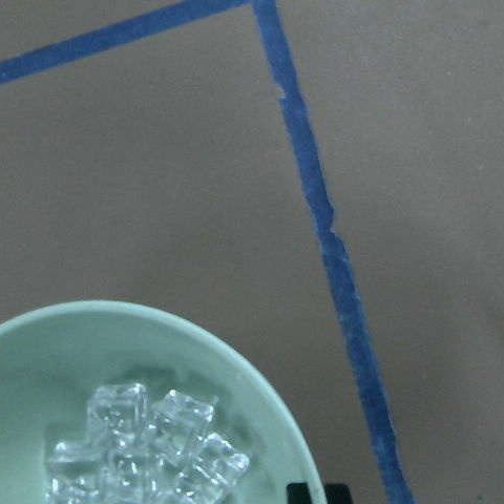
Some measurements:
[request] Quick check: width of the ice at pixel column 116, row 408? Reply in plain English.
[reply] 0.022 m or so.
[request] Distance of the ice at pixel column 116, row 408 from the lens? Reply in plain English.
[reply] It's about 0.178 m away.
